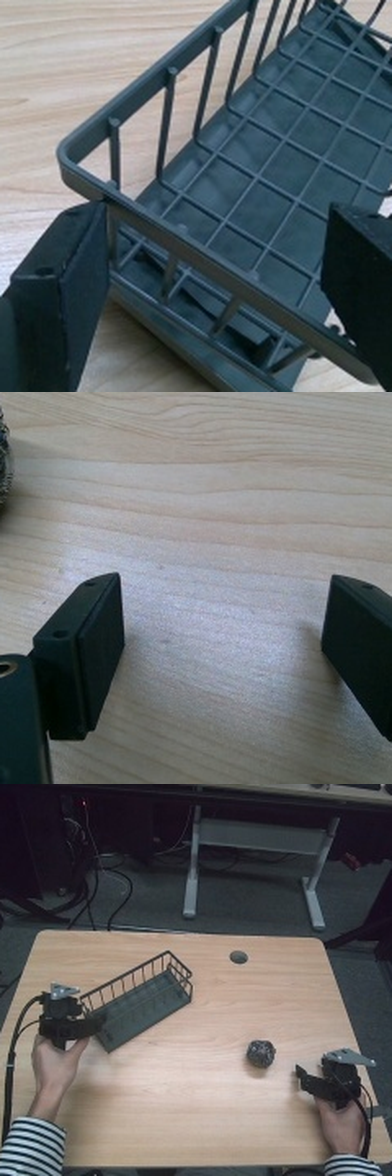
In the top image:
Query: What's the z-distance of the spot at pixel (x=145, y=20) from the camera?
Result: around 30.3 centimetres
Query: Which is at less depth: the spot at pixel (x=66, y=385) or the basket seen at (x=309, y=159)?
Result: the spot at pixel (x=66, y=385)
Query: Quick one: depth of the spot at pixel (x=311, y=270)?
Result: around 19.1 centimetres
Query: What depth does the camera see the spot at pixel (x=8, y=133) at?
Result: around 23.1 centimetres
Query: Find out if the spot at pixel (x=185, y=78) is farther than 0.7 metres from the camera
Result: no
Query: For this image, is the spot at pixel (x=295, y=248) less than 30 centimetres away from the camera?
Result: yes
